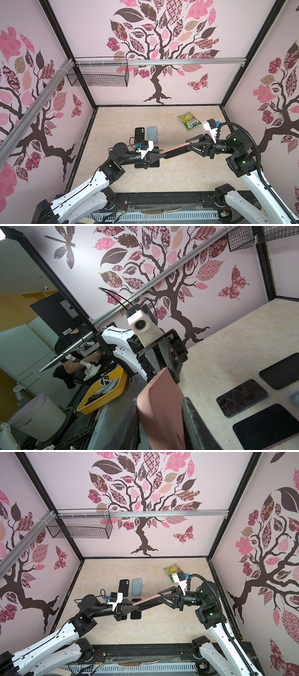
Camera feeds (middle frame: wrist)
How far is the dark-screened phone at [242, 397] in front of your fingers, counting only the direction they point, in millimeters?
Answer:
216 millimeters
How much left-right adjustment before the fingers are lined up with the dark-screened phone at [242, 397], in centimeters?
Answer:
right: 27.1 centimeters
